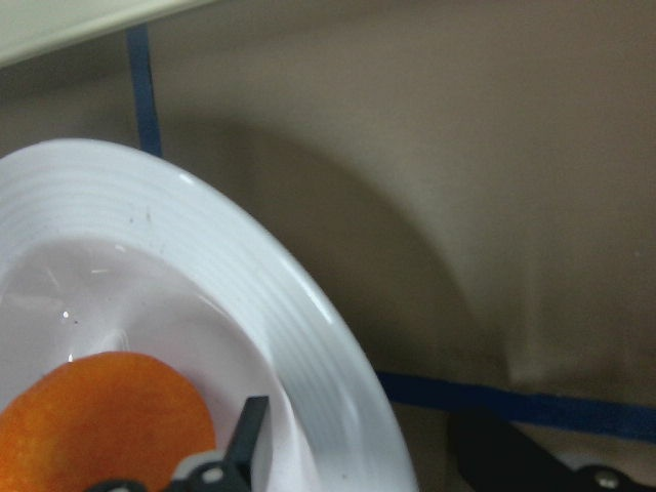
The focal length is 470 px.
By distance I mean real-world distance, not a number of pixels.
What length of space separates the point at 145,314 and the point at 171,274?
1.44 inches

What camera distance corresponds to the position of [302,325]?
4.85 inches

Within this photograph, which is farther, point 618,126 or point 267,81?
point 267,81

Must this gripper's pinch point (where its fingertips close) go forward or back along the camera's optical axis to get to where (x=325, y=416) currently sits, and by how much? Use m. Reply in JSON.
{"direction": "back", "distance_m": 0.035}

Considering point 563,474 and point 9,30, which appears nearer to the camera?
point 563,474

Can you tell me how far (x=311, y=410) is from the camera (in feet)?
0.41

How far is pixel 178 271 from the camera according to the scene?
144mm

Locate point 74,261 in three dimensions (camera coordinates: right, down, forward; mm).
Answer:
(-96, 7, 174)

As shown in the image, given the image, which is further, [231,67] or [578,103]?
[231,67]

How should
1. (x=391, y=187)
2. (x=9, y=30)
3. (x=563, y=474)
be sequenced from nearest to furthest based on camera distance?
(x=563, y=474) → (x=391, y=187) → (x=9, y=30)

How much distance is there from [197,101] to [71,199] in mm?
52

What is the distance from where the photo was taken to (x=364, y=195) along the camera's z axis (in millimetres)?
141

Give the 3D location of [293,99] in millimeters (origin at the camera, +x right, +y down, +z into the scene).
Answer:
(-12, -44, 145)

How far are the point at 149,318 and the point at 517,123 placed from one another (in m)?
0.14

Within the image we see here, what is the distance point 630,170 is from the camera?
0.11 m

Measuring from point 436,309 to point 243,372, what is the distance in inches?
2.79

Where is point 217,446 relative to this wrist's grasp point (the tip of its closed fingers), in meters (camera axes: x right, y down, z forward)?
(-0.053, 0.013, 0.011)

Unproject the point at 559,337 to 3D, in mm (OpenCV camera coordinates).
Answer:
(60, 25, 125)

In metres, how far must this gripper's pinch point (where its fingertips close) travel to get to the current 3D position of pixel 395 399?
0.02

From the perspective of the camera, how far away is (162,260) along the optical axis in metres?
0.15

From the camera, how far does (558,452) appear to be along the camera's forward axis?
0.430 feet

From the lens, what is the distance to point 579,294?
12.1 cm

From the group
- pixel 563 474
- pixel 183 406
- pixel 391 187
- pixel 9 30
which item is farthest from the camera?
pixel 9 30

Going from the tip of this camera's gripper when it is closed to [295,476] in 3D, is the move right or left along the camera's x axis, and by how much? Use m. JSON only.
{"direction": "left", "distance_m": 0.024}

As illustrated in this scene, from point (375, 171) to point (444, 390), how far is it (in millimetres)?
68

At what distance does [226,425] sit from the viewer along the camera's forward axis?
0.17m

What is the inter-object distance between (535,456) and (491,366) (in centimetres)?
2.9
